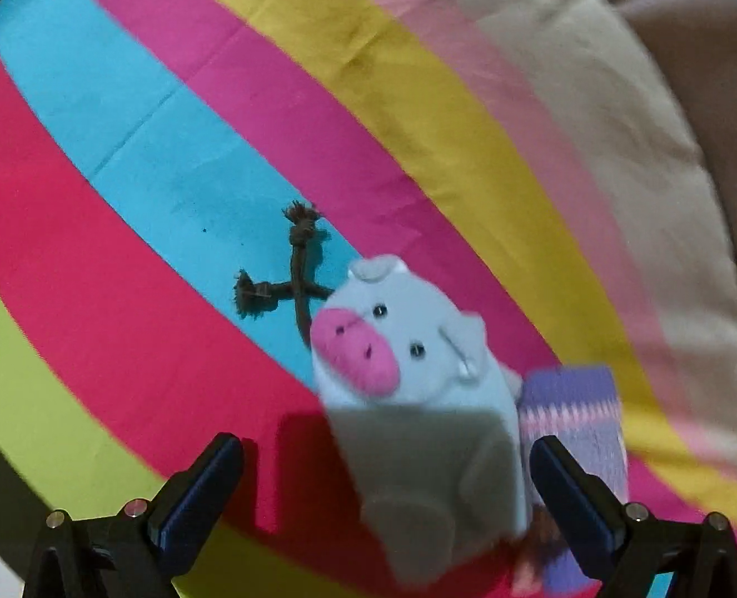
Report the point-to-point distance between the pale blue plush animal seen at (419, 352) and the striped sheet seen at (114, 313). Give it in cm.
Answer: approx. 11.9cm
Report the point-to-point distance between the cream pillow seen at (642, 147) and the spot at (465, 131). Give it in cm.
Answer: approx. 7.8cm
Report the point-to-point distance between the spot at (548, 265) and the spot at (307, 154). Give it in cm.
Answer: approx. 12.4cm
